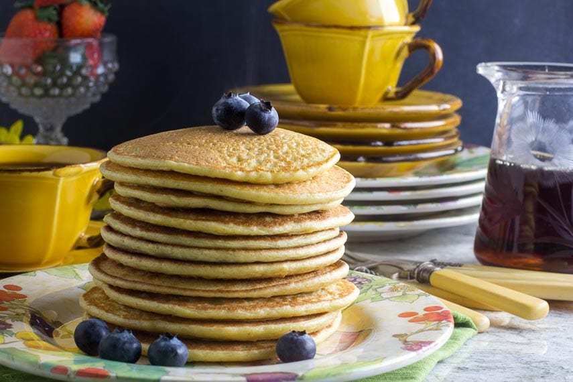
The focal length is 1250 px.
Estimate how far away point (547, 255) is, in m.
0.66
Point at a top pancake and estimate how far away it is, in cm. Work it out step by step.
Location: (238, 189)
Opposite edges: (102, 173), (349, 193)
Apparent size = sqrt((349 - 102)**2 + (193 - 173)**2) = 248 px
Real size ~ 10.5 cm
Depth = focal length * real size / apparent size = 1250 * 10.5 / 248 = 52.9 cm
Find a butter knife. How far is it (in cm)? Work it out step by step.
Location: (464, 287)
Opposite edges: (356, 269), (548, 311)
Apparent size = sqrt((548 - 356)**2 + (311 - 269)**2) = 197 px
Real size ~ 9.6 cm
Depth = focal length * real size / apparent size = 1250 * 9.6 / 197 = 60.9 cm
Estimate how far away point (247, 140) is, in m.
0.55
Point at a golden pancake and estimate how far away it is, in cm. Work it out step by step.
Location: (237, 305)
Opposite edges: (108, 297), (356, 297)
Apparent size = 356 - 108 = 248 px
Real size ~ 10.4 cm
Depth = focal length * real size / apparent size = 1250 * 10.4 / 248 = 52.4 cm
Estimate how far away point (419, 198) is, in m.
0.73
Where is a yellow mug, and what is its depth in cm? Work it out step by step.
Location: (353, 62)
Opposite edges: (286, 59), (440, 65)
Apparent size = sqrt((440 - 286)**2 + (65 - 59)**2) = 154 px
Real size ~ 9.8 cm
Depth = focal length * real size / apparent size = 1250 * 9.8 / 154 = 79.5 cm
